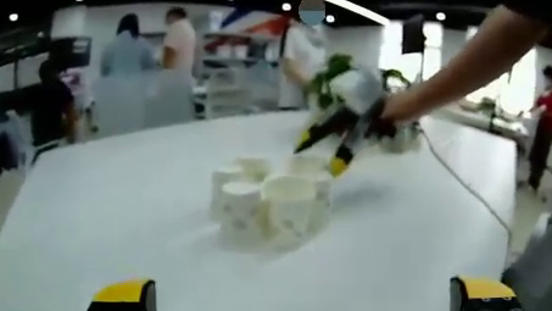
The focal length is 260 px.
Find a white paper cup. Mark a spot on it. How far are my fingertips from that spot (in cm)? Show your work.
Where the fingertips would meet: pixel (292, 271), depth ≈ 12.4 cm
White paper cup: pixel (288, 195), depth ≈ 35.3 cm
Ahead = object depth − fingertip depth = 35.3 − 12.4 = 22.9 cm
Right of the fingertips ≈ -1.0 cm
Down from the fingertips ≈ -1.8 cm
Straight-line distance = √(ahead² + right² + down²) = √(22.9² + (-1.0)² + (-1.8)²) = 23.0 cm
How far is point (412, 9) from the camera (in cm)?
405.1
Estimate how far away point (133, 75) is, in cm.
93.2
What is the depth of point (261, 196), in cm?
35.2
